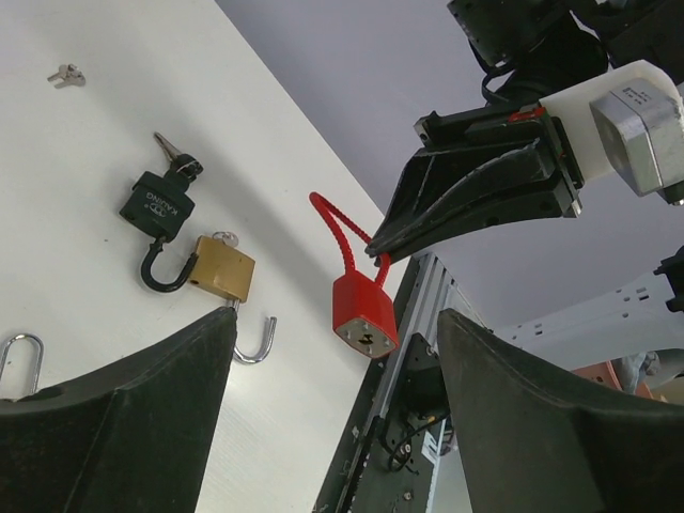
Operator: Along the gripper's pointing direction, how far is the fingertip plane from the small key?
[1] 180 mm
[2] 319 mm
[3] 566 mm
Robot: [2]
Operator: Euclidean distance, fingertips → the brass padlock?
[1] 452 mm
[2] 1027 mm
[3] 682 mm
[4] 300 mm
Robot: [4]
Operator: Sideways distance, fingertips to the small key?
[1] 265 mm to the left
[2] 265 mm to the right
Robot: [1]
